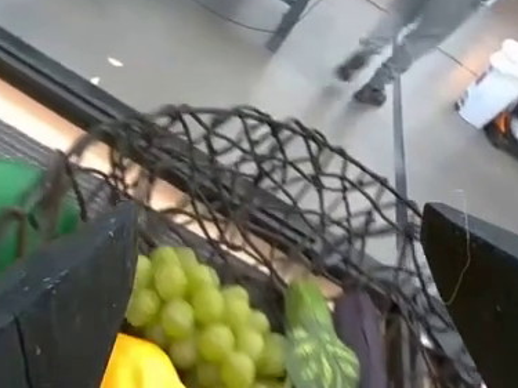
planar TCP move to the yellow pepper (millimeters; positive means right and down) ... [-59, 111]
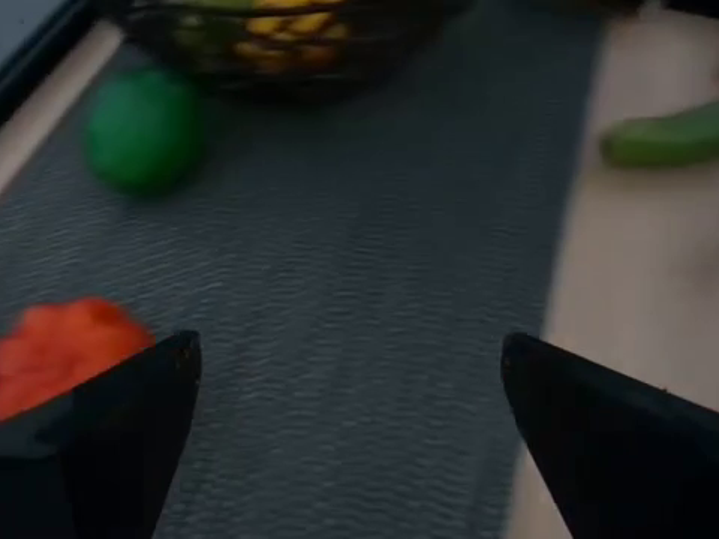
planar TCP move to the round green fruit (millimeters; count right and down as positive) ... [-109, -33]
